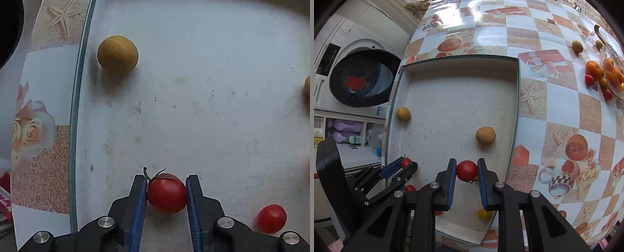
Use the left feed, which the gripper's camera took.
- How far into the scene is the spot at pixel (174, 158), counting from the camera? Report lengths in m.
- Approximately 0.136 m.
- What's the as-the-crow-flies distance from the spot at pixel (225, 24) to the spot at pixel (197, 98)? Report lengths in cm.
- Approximately 6.9 cm.
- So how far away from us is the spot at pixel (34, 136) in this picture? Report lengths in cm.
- Approximately 14.4 cm.
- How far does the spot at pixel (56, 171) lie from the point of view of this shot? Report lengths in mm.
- Approximately 139 mm.
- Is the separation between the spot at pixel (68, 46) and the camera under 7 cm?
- No.
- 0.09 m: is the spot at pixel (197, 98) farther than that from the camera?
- Yes.
